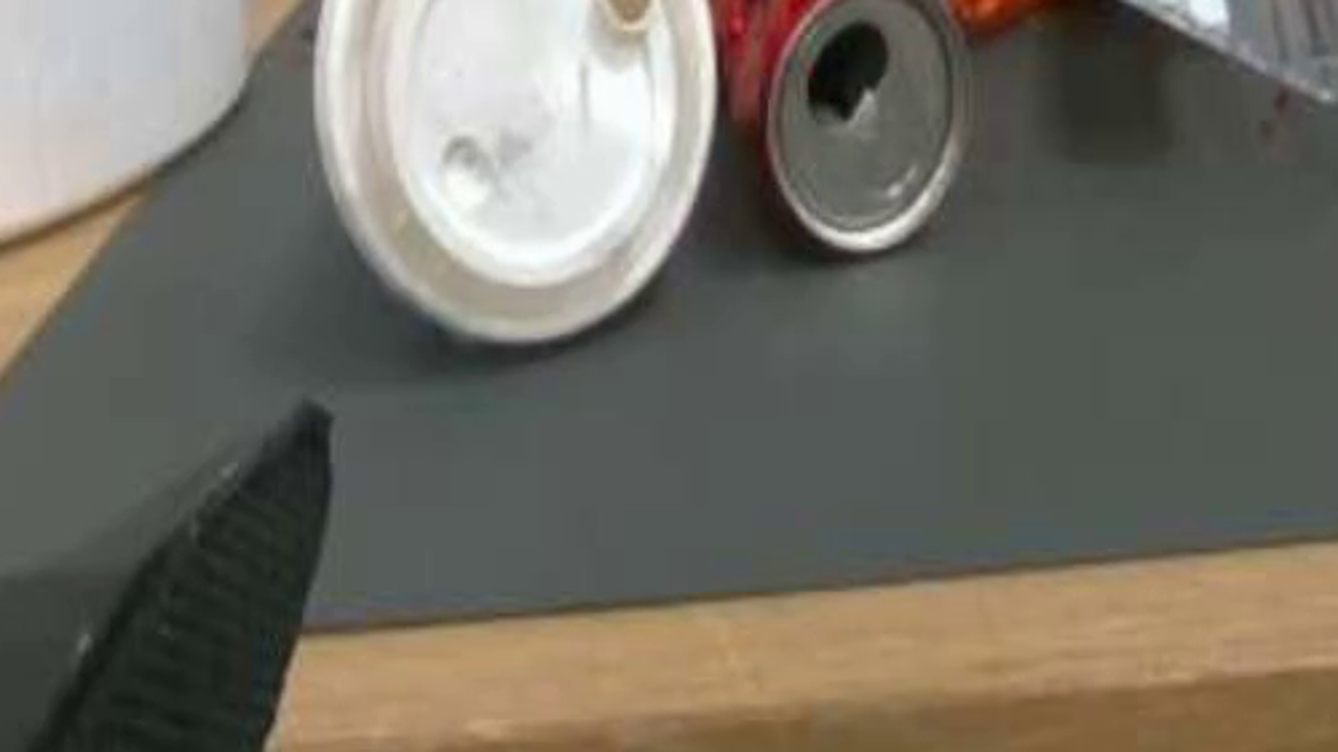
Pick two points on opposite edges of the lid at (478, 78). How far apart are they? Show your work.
Real size ≈ 8.7 cm
Edges: (317, 78), (715, 78)
Size in pixels = 715 - 317 = 398 px
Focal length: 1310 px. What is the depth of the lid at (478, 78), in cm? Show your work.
Depth = focal length · real size / size in pixels = 1310 · 8.7 / 398 = 28.6 cm
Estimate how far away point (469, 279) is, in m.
0.284
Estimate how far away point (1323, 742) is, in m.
0.208
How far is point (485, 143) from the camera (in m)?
0.282
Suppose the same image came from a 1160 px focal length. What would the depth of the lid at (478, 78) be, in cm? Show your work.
Depth = focal length · real size / size in pixels = 1160 · 8.7 / 398 = 25.4 cm
